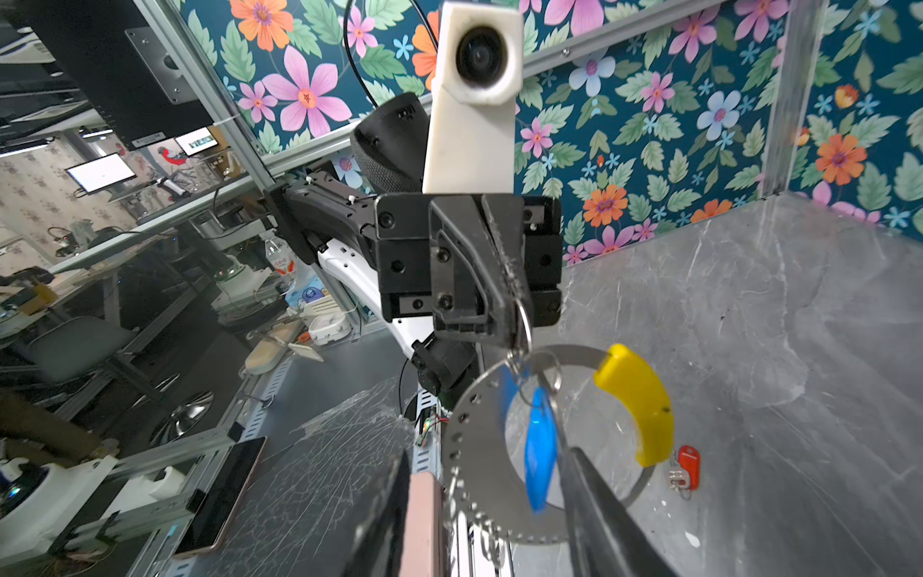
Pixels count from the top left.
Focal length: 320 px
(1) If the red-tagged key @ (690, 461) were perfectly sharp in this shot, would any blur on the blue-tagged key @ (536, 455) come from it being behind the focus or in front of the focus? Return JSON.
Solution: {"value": "in front of the focus"}
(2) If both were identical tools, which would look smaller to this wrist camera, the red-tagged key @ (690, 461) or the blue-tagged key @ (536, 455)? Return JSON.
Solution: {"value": "the red-tagged key"}
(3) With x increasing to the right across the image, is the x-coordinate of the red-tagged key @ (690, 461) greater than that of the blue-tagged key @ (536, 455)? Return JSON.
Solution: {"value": "yes"}
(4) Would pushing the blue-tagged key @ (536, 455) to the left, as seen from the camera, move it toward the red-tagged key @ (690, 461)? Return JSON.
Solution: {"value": "no"}
